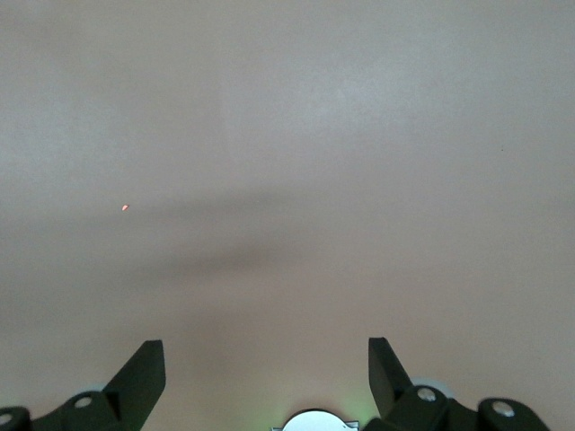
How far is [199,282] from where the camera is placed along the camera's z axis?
661 millimetres

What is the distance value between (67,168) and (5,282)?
269 millimetres

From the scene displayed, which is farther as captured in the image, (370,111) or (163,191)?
(163,191)

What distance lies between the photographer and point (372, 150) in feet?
1.971

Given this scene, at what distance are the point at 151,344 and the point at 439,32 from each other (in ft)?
2.029

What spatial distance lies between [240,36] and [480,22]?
38.6 cm

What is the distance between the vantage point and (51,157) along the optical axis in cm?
61.5

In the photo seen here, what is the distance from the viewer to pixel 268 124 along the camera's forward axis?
0.595 meters

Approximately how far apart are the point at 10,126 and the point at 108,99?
0.606 feet

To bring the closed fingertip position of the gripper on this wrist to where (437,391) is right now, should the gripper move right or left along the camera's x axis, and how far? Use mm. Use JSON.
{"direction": "right", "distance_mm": 55}

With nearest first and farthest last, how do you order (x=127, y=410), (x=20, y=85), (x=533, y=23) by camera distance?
(x=127, y=410) < (x=533, y=23) < (x=20, y=85)

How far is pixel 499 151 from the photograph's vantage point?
59.6 centimetres

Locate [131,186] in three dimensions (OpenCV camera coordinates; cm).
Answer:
(-28.5, -5.5, 62.4)

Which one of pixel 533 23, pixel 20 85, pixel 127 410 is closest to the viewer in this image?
pixel 127 410

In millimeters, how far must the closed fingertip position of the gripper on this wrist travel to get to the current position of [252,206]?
473

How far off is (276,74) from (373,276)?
39.9 centimetres

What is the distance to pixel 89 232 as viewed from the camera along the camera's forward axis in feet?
2.113

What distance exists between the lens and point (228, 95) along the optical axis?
23.06 inches

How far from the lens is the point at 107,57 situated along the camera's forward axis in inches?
22.68

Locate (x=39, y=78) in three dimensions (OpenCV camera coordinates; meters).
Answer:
(-0.427, -0.236, 0.586)

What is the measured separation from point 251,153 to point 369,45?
264mm

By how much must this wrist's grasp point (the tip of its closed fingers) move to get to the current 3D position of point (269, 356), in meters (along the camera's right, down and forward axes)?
(-0.031, 0.221, 0.530)

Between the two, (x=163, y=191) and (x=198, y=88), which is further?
(x=163, y=191)

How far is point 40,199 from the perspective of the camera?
632mm

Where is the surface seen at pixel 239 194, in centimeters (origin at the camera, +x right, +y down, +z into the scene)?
(-9.0, -4.0, 62.3)

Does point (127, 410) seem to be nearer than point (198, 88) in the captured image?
Yes

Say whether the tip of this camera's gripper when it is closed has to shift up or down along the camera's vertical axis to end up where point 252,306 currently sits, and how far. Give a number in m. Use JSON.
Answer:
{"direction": "down", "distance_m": 0.113}
